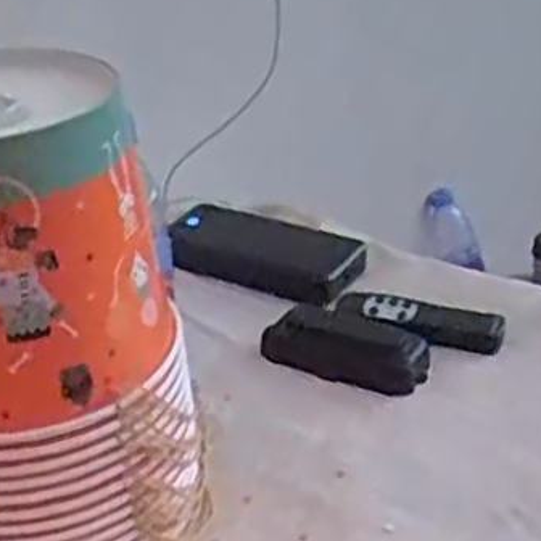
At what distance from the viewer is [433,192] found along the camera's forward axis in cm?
142.8

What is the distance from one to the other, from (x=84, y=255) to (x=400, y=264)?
38.3cm

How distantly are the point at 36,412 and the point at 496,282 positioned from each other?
0.40m

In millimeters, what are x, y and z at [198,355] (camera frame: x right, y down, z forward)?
(-48, 56, 682)

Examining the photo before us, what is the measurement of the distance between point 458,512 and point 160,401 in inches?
6.86

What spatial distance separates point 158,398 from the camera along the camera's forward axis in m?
0.49

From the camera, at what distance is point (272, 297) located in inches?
29.57

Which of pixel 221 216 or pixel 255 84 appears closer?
pixel 221 216

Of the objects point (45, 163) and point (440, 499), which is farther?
point (440, 499)

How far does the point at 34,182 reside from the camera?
0.43m

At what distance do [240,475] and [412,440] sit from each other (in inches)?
4.06

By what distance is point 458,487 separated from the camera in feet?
1.83

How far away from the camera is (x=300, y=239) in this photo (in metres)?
0.79

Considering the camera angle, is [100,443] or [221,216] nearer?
[100,443]

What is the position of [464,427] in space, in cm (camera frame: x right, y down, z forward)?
(11.5, 9.3, 60.6)

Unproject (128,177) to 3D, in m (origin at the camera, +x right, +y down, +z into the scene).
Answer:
(-0.065, -0.042, 0.467)

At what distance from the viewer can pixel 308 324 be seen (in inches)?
26.94

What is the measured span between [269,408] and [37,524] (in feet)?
0.61

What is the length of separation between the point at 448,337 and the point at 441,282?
63mm

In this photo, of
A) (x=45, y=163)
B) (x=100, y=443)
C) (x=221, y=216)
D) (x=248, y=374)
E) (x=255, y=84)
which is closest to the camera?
(x=45, y=163)

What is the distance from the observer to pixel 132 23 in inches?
42.02

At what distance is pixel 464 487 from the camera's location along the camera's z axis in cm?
55.8

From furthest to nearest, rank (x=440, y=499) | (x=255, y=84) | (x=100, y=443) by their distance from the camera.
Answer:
(x=255, y=84), (x=440, y=499), (x=100, y=443)
